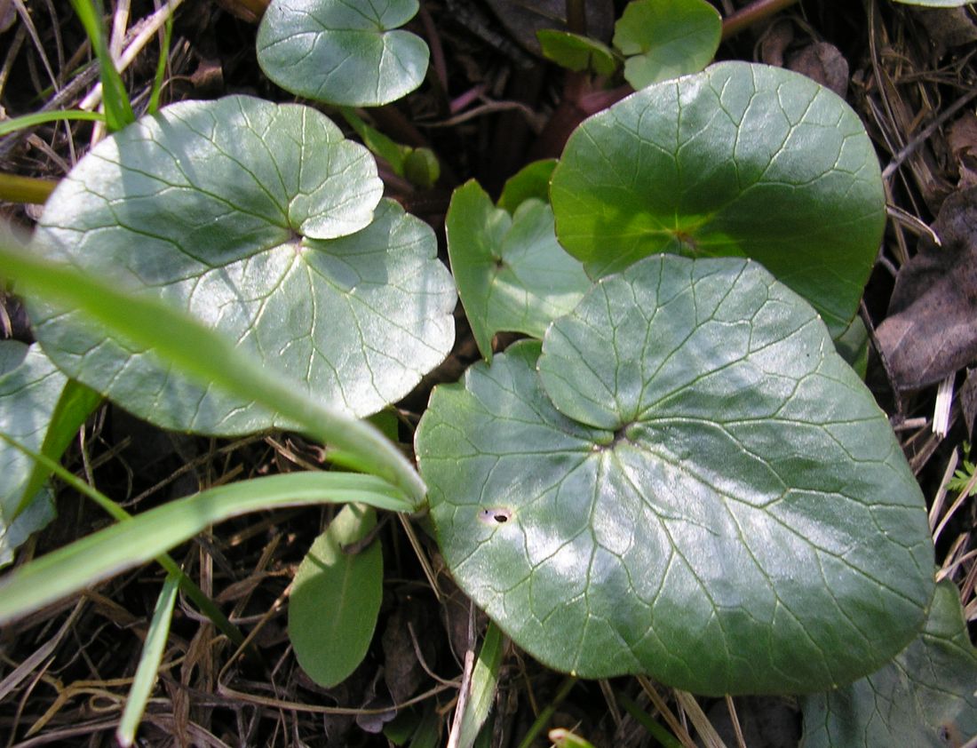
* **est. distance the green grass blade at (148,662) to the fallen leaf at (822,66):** 16.3 cm
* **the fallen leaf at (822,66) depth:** 22.5 cm
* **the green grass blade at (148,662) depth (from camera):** 14.5 cm
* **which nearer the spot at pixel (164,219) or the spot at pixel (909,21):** the spot at pixel (164,219)
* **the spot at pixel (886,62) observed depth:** 22.6 cm
